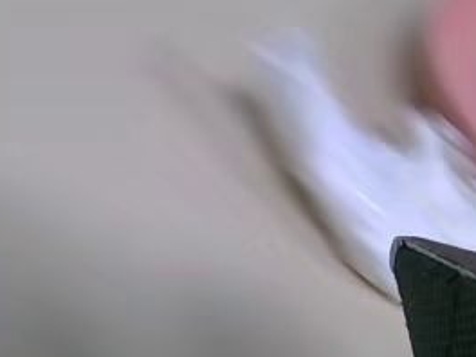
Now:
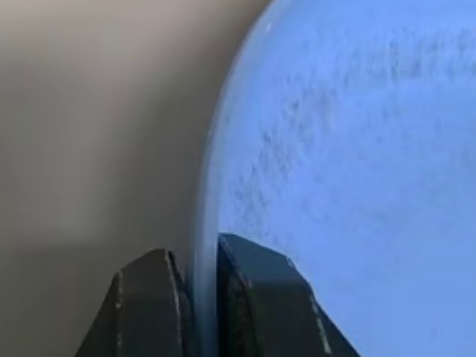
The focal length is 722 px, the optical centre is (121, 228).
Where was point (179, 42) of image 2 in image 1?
out of view
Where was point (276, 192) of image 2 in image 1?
out of view
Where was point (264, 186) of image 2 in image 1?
out of view
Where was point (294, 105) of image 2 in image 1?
out of view
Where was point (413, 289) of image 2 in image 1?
out of view
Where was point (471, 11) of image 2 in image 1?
out of view
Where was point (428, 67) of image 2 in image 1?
out of view
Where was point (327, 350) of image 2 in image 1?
on the gripper
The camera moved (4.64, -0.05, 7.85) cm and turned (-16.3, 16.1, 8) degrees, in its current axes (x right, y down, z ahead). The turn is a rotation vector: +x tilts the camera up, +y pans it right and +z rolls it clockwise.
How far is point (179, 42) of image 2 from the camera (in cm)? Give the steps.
Same point in image 1: out of view, so can't triangulate
Estimated depth ≈ 14.7 cm
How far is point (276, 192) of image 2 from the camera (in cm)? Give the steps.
Same point in image 1: out of view, so can't triangulate
Estimated depth ≈ 12.3 cm
